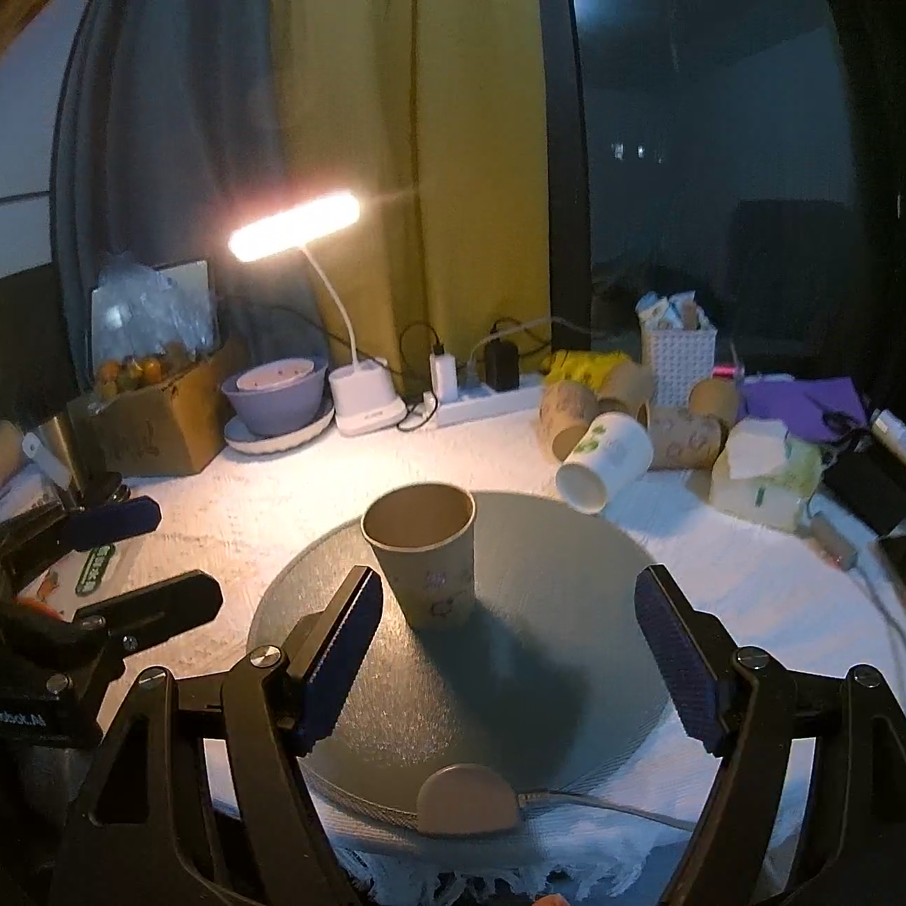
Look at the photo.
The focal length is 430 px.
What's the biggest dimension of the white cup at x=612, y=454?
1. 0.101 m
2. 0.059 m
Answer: 1.
